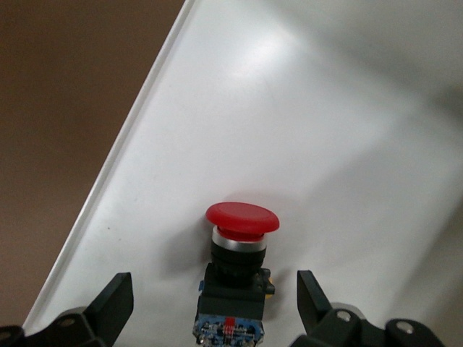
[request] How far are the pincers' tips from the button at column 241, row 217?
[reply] It's 1.8 in.
